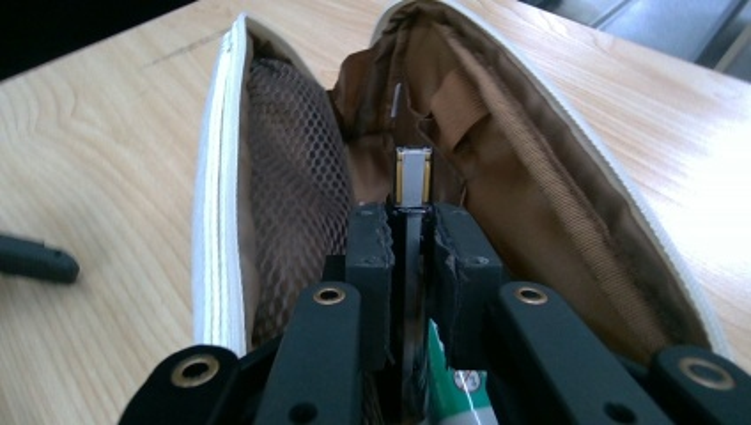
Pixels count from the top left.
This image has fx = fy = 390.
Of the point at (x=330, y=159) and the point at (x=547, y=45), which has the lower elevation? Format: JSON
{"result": "point at (x=547, y=45)"}
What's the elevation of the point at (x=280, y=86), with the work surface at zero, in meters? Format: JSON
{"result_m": 0.078}
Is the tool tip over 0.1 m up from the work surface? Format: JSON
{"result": false}
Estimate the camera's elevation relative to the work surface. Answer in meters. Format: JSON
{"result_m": 0.177}
